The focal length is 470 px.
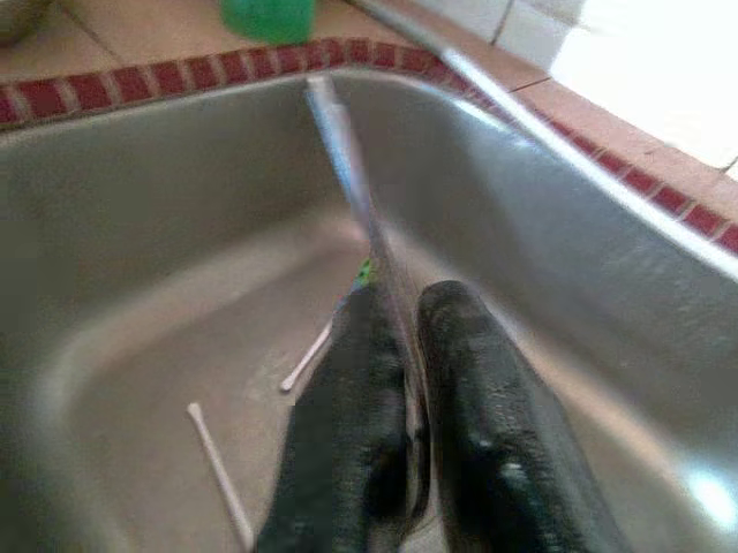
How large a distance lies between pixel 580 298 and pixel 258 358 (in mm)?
213

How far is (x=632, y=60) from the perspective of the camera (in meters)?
0.299

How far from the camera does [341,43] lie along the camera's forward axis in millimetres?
304

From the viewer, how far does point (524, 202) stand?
0.970 feet

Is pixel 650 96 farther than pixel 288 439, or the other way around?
pixel 650 96

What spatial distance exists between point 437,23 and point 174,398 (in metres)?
0.330

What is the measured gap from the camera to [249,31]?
272 mm

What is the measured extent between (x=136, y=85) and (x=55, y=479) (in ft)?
0.661

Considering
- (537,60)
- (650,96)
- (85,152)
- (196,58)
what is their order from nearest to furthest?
(85,152), (196,58), (650,96), (537,60)

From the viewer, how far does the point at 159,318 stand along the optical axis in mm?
294

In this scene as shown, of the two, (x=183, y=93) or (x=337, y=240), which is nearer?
(x=183, y=93)

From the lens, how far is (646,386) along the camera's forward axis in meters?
0.288

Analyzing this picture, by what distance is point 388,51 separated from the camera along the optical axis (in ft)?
1.023

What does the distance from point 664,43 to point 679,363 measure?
0.642 feet

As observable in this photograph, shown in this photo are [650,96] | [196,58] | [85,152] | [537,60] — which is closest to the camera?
[85,152]

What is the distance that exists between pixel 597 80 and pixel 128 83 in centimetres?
29.3

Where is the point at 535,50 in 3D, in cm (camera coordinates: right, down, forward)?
(12.1, -16.2, 33.8)

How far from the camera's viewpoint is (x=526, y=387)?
63mm

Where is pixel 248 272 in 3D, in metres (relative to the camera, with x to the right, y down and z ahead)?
(-0.090, 0.002, 0.337)

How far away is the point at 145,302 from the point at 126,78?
5.23 inches

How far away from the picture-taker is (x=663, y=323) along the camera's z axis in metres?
0.263

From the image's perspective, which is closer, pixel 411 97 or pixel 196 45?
pixel 196 45

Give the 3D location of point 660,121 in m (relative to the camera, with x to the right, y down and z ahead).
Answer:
(0.190, -0.098, 0.302)
